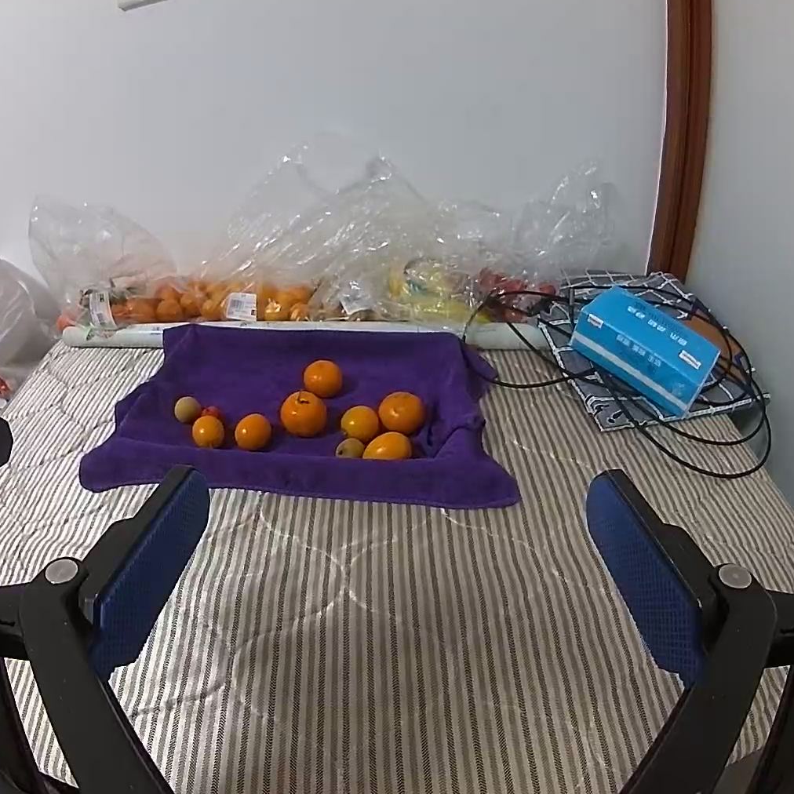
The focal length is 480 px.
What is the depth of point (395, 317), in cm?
58.4
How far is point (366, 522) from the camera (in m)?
0.370
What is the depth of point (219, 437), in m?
0.426
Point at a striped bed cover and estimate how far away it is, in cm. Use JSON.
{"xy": [339, 658], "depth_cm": 26.8}
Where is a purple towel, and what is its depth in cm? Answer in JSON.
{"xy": [242, 371], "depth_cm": 53.9}
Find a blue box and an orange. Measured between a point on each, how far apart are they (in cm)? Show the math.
Blue box: pixel (639, 343), depth ≈ 45.7 cm
Orange: pixel (399, 410), depth ≈ 44.1 cm
Difference in the image plane ≈ 25.6 cm
Depth difference = 45.7 - 44.1 = 1.6 cm
Straight-line distance = √(difference in the image plane² + depth difference²) = √(25.6² + 1.6²) = 25.6 cm
